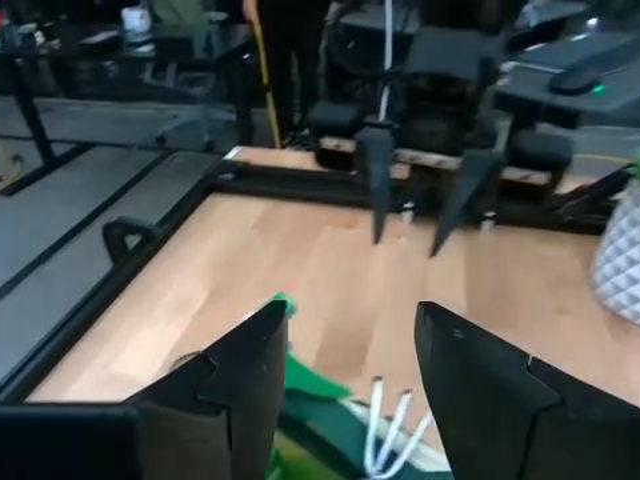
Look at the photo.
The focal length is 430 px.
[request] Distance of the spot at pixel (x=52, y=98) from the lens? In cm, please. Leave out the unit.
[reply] 357.9
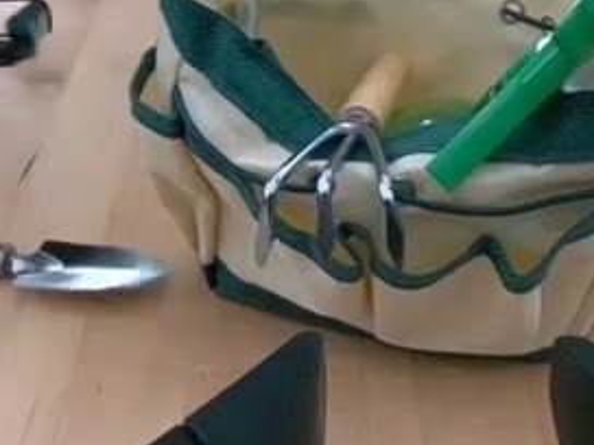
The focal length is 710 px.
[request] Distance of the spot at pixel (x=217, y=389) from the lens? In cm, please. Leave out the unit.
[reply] 28.9
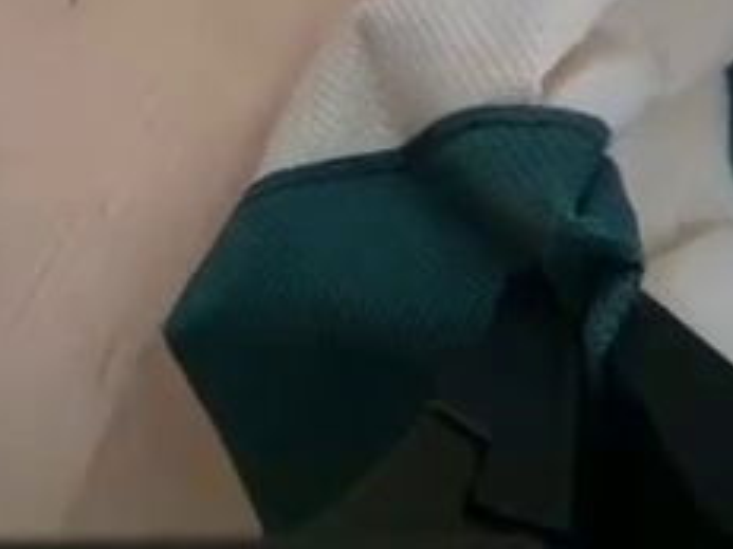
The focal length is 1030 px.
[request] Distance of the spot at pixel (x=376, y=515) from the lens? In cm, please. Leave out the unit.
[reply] 6.3
